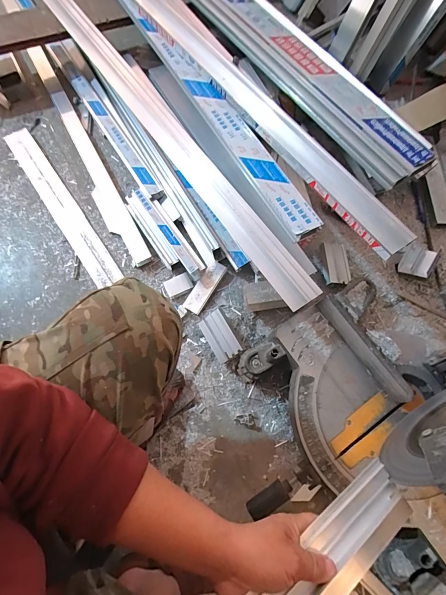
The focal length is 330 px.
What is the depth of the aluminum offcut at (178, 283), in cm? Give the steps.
Opposite edges: (163, 293), (192, 281)
Actual size ≈ 7.5 cm
Size in pixels = √((192 − 163)² + (293 − 281)²) = 31 px
Distance = focal length × actual size / size in pixels = 330 × 7.5 / 31 = 79.8 cm
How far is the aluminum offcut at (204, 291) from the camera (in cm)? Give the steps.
Opposite edges: (220, 263), (190, 311)
Actual size ≈ 13.9 cm
Size in pixels = √((220 − 190)² + (311 − 263)²) = 57 px
Distance = focal length × actual size / size in pixels = 330 × 13.9 / 57 = 80.5 cm
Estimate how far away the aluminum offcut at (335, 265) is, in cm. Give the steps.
Opposite edges: (335, 241), (340, 284)
Actual size ≈ 11.0 cm
Size in pixels = √((340 − 335)² + (284 − 241)²) = 43 px
Distance = focal length × actual size / size in pixels = 330 × 11.0 / 43 = 84.4 cm
